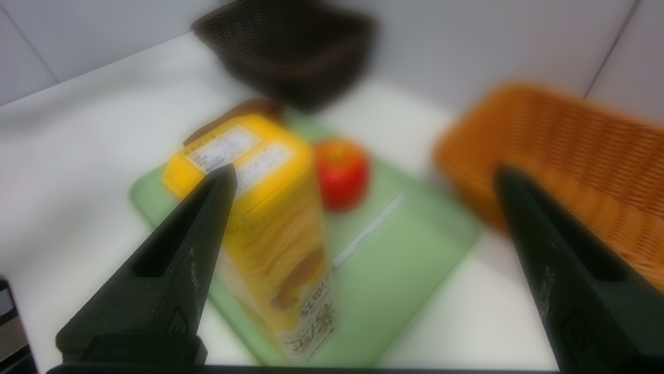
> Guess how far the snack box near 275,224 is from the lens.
about 6.1 inches
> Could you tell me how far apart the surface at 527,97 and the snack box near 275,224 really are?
about 15.4 inches
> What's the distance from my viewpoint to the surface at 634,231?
about 14.0 inches
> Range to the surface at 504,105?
about 16.2 inches
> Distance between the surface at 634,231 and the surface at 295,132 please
about 17.2 inches
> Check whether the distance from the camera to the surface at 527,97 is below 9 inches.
no
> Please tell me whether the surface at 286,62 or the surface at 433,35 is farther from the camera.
the surface at 286,62
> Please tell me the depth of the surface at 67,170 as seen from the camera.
about 19.2 inches
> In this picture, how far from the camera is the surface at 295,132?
about 20.7 inches
